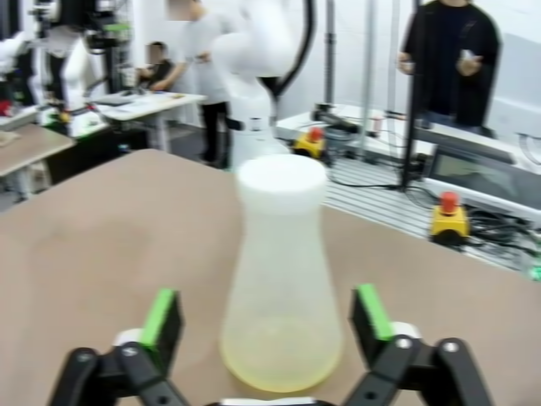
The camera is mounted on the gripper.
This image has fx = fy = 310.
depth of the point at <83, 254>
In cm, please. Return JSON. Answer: {"value_cm": 37.5}
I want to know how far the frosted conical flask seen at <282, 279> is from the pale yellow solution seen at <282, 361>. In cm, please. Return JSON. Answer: {"value_cm": 6.6}
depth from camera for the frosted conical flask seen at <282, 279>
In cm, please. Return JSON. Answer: {"value_cm": 17.9}
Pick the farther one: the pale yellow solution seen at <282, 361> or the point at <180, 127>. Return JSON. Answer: {"value": "point at <180, 127>"}
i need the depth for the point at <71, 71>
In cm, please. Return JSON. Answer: {"value_cm": 127.7}
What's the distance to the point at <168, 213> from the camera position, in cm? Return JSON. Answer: {"value_cm": 46.9}
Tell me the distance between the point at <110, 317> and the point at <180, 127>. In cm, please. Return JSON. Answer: {"value_cm": 434.1}
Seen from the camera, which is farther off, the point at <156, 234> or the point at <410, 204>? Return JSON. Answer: {"value": "point at <410, 204>"}
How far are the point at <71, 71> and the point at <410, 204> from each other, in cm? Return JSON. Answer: {"value_cm": 161.9}
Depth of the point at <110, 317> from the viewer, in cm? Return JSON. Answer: {"value_cm": 28.1}
